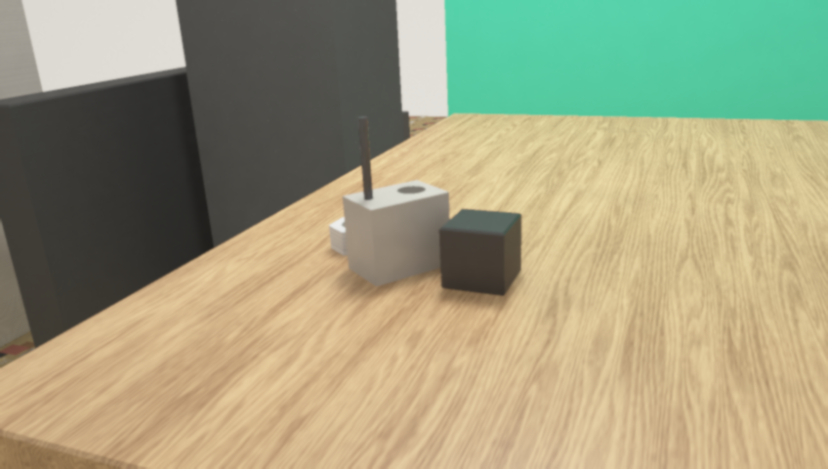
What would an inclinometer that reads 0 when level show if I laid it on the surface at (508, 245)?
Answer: Approx. 90 deg.
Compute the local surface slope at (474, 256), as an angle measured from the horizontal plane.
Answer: Approx. 90 deg.
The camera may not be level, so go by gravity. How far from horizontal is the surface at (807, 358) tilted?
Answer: Approx. 0 deg.
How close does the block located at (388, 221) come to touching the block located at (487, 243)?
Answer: Approx. 0.009 m.
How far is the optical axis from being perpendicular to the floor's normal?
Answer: Approx. 20 deg.
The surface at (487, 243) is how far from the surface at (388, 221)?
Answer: Approx. 0.074 m.
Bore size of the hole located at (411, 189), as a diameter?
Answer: Approx. 0.022 m.
